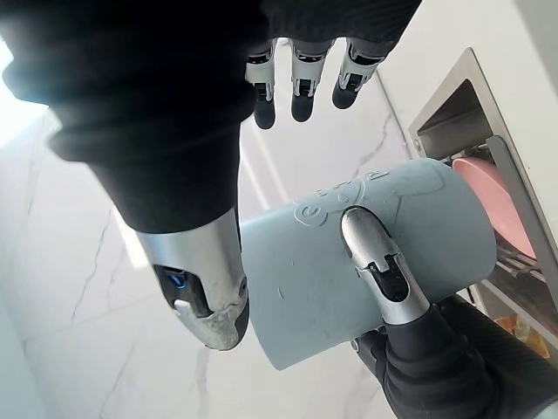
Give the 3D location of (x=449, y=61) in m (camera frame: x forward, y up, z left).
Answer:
(0.289, 0.175, -0.196)

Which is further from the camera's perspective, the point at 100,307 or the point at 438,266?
the point at 100,307

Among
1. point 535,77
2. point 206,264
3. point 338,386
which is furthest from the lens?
point 338,386

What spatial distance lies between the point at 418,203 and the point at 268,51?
0.091 metres

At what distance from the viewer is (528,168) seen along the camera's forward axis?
0.241 meters

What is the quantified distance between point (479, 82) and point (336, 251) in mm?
264

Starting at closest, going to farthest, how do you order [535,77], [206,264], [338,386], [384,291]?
[206,264], [384,291], [535,77], [338,386]

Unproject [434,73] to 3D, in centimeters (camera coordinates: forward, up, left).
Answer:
(34.3, 19.1, -21.2)

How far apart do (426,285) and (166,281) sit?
0.334 ft

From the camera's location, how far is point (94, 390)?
2.838 feet

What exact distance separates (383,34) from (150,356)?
946mm

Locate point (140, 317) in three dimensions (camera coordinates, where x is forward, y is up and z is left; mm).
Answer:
(798, -296, 399)

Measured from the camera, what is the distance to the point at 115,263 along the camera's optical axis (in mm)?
812

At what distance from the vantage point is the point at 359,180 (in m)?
0.133

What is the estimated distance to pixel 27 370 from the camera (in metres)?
0.910

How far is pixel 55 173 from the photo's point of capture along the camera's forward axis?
0.859m

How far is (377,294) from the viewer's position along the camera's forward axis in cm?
9.7

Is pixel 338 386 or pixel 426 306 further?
pixel 338 386

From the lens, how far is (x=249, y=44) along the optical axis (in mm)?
56

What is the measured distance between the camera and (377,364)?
14.6 cm

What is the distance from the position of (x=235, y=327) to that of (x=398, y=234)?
0.075 m

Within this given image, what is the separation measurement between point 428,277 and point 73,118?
0.413ft

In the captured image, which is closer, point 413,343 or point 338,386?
point 413,343
